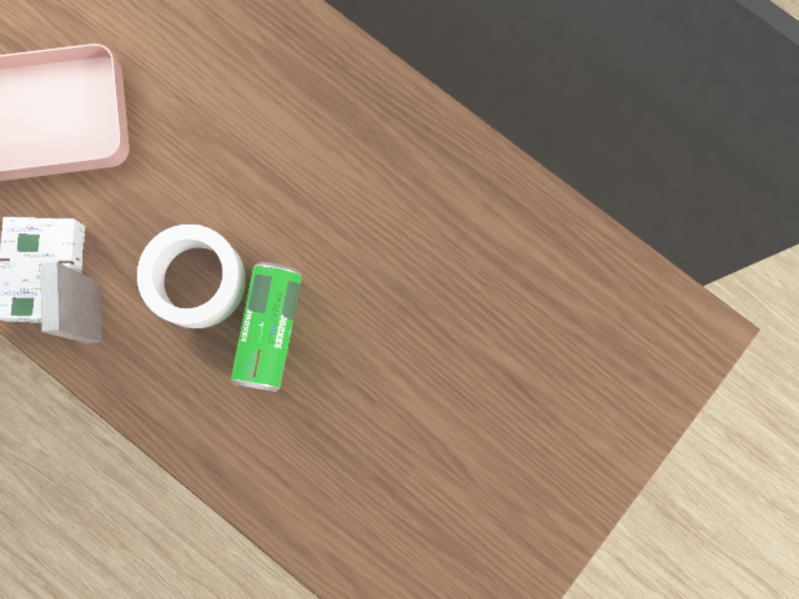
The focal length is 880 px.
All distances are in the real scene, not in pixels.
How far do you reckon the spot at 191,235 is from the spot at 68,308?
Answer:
5.9 inches
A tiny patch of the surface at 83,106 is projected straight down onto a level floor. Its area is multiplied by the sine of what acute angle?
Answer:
90°
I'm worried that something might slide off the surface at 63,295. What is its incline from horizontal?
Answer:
89°
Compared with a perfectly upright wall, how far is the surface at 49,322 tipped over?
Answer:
89°
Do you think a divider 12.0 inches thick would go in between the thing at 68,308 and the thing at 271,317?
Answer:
no
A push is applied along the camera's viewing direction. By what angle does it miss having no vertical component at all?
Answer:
82°
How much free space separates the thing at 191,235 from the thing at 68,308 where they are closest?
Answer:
2.2 inches
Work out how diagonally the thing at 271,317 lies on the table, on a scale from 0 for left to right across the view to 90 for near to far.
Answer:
80°
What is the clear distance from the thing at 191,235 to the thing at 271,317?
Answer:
0.4 inches
